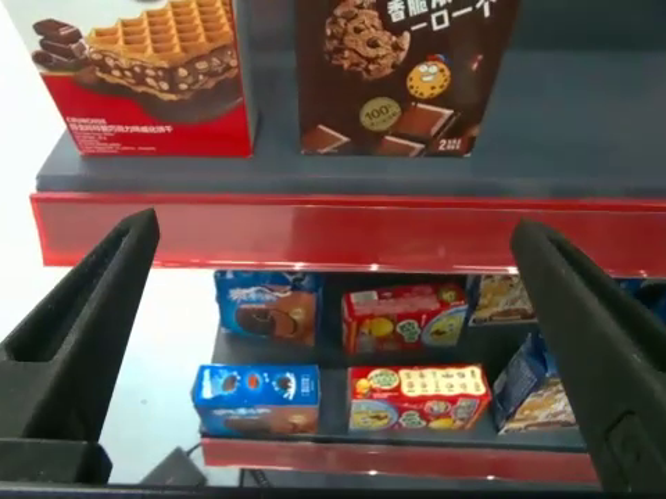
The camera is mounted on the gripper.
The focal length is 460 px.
At what distance from the camera does the spot at <564, 322> appear?
A) 10.5 cm B) 5.7 cm
A) 10.5 cm
the depth at the wafer box at <139, 69>?
A) 20.4 cm B) 10.8 cm
A) 20.4 cm
What's the z-distance of the spot at <440, 388> from the camera?
A) 30.1 cm B) 80.3 cm C) 49.1 cm D) 131.1 cm
C) 49.1 cm
